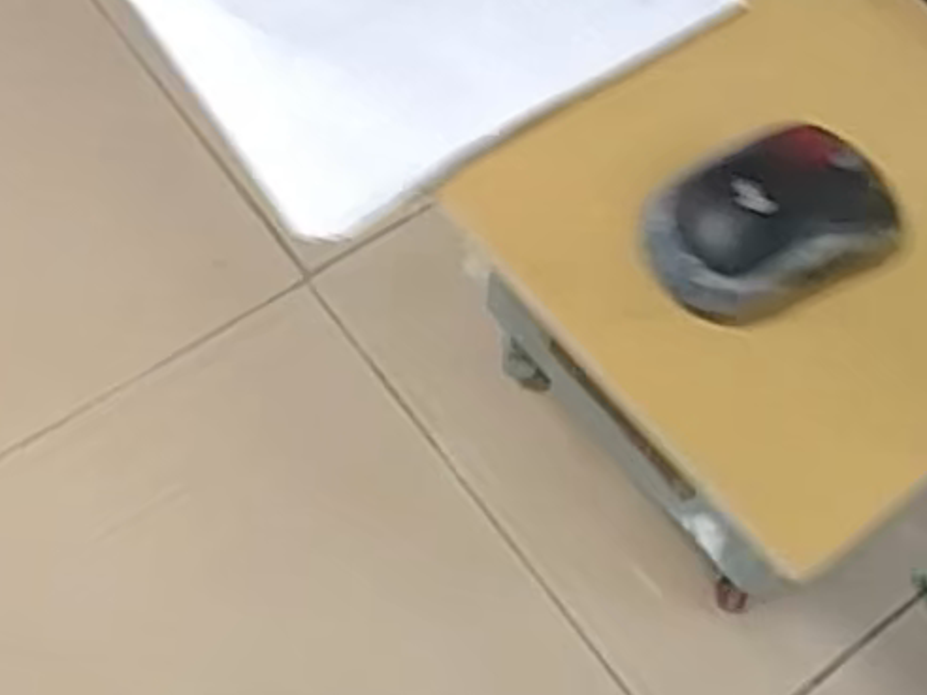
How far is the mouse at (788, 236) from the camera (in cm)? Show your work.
Endpoints: (653, 278), (882, 173)
Real size ≈ 8.8 cm
Size in the image = √((882 - 653)² + (278 - 173)²) = 252 px
Focal length ≈ 1180 px
Depth = focal length × real size / size in the image = 1180 × 8.8 / 252 = 41.2 cm
